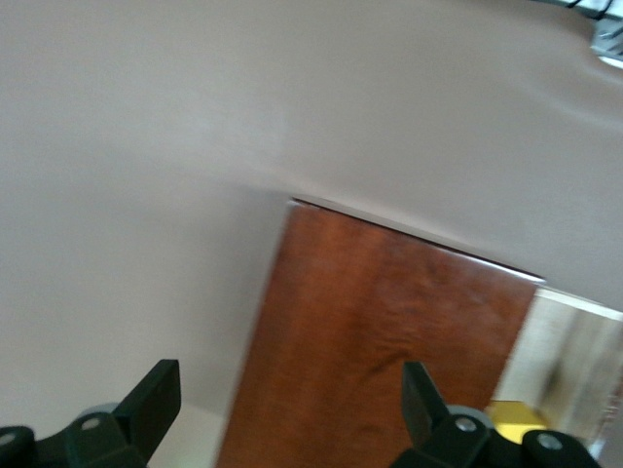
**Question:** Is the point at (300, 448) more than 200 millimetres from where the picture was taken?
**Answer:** Yes.

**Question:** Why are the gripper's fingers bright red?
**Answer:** The gripper's fingers are actually black, not red.

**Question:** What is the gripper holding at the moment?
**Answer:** Nothing that can be seen

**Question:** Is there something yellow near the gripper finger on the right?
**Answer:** Yes, a small yellow object is partly visible there.

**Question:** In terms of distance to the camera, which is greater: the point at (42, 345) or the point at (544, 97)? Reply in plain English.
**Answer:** That would be the point at (42, 345).

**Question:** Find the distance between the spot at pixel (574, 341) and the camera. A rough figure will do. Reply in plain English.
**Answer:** That's 441 millimetres.

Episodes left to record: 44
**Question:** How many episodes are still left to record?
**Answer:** 44 episodes

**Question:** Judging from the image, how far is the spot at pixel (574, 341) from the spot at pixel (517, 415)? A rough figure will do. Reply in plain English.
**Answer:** Roughly 111 millimetres.

